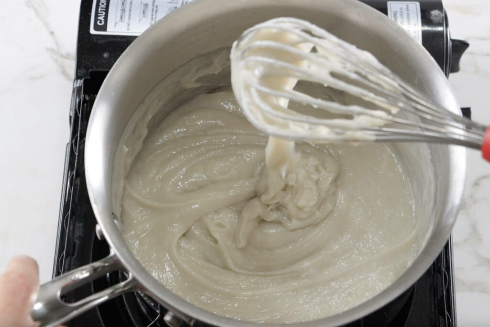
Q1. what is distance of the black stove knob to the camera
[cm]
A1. 60.8

